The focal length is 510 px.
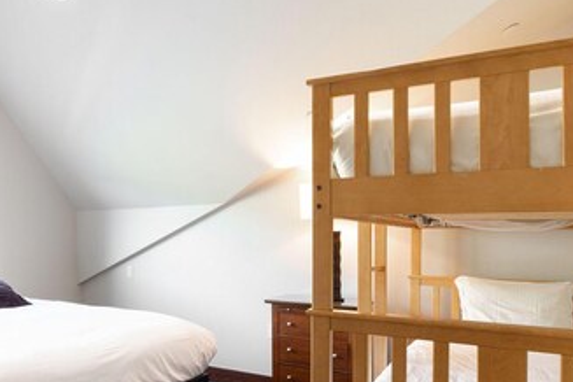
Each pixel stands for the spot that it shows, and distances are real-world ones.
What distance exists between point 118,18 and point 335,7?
138cm

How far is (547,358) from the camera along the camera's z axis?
8.93 feet

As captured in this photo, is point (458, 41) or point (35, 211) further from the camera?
point (35, 211)

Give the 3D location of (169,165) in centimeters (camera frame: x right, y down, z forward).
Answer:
(-94, -20, 397)

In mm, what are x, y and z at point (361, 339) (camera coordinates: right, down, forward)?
(220, 454, 1572)

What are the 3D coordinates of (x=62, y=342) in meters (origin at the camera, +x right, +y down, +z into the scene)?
(-1.07, 0.72, 2.21)

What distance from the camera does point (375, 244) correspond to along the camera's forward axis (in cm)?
335

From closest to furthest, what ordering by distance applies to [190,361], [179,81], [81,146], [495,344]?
1. [495,344]
2. [190,361]
3. [179,81]
4. [81,146]

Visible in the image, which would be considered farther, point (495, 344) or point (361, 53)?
point (361, 53)

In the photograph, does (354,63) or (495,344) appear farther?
(354,63)

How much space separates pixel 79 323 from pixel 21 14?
7.49 ft

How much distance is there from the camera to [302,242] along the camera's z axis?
3.88 meters

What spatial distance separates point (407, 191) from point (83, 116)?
3169 mm

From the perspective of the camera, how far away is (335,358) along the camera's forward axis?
10.6 ft

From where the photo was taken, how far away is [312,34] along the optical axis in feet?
9.99

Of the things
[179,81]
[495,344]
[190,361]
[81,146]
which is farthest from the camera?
[81,146]

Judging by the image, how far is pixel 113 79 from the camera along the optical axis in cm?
363

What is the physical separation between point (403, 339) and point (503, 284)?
1.84 metres

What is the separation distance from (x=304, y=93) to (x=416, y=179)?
1872 mm

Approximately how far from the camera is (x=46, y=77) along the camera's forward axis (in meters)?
3.81

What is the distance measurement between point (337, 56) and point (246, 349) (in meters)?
2.28

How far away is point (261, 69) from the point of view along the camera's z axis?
10.7 ft

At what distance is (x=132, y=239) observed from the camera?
14.7 feet
